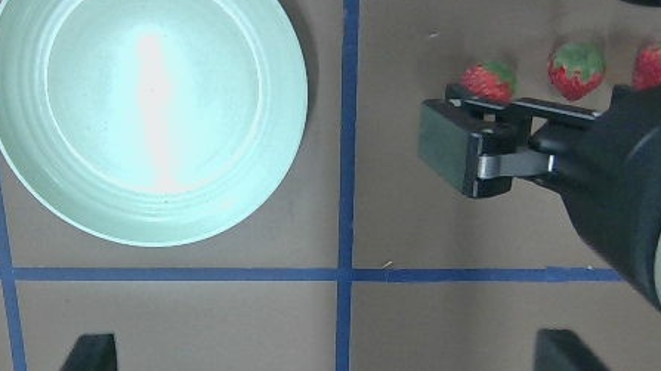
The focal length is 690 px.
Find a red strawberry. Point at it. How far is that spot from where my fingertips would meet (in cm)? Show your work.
Where the fingertips would meet: pixel (325, 344), depth ≈ 15.9 cm
Red strawberry: pixel (577, 64), depth ≈ 40.4 cm
Ahead = object depth - fingertip depth = 40.4 - 15.9 = 24.5 cm
Right of the fingertips ≈ 16.5 cm
Down from the fingertips ≈ -10.5 cm
Distance = √(ahead² + right² + down²) = √(24.5² + 16.5² + (-10.5)²) = 31.3 cm
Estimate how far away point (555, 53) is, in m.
0.42
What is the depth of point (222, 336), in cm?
50.0
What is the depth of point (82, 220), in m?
0.45
